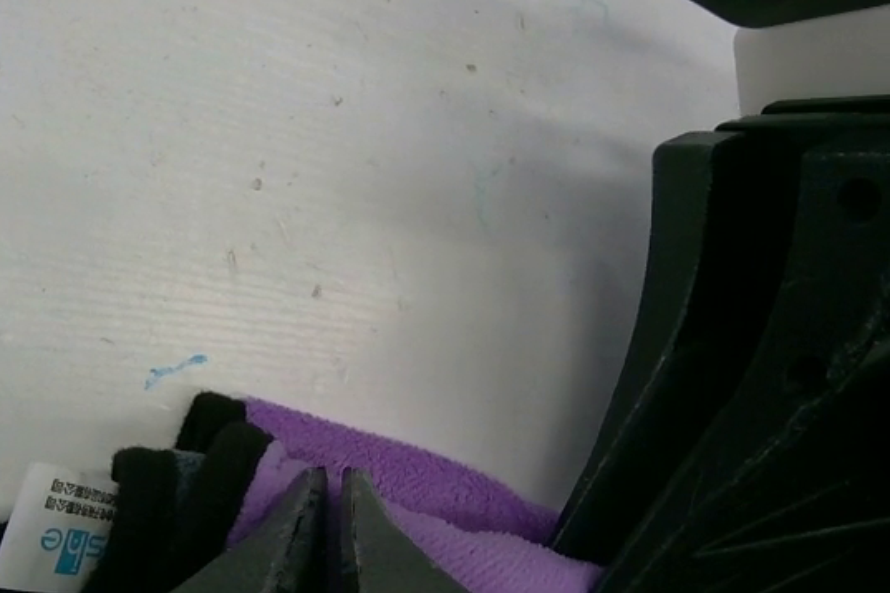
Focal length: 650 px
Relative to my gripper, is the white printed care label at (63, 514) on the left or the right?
Left, no doubt.
